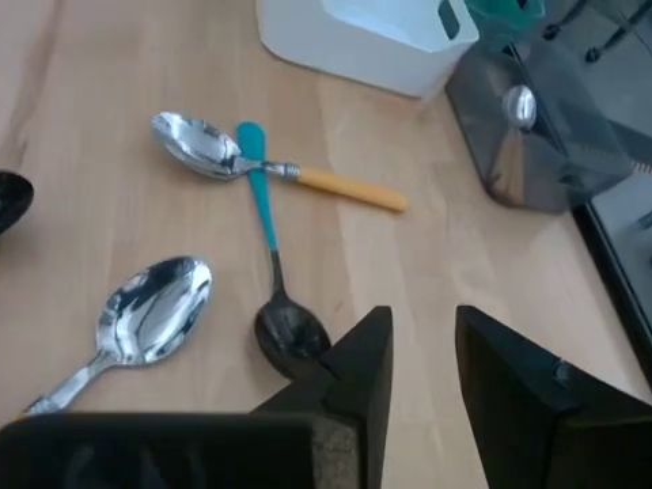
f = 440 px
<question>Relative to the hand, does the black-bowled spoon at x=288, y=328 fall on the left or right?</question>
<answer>Left.</answer>
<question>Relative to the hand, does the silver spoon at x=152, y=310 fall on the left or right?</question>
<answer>Left.</answer>
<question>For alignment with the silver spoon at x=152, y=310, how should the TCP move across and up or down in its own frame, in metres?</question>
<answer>0.120 m to the left, then 0.047 m down.</answer>
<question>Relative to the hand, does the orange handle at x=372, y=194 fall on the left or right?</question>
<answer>Left.</answer>
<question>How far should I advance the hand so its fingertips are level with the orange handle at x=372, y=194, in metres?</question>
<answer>0.239 m.</answer>
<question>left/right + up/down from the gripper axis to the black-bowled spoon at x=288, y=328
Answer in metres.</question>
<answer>0.060 m to the left, then 0.069 m down.</answer>
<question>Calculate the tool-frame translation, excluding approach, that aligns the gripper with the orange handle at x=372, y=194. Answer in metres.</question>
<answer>0.017 m to the left, then 0.027 m down.</answer>
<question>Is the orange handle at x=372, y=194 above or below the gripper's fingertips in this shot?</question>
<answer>Above.</answer>
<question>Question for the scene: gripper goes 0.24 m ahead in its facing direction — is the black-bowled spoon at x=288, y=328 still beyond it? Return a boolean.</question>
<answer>False</answer>
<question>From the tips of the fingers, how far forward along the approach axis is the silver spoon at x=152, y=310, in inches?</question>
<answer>3.5 in.</answer>
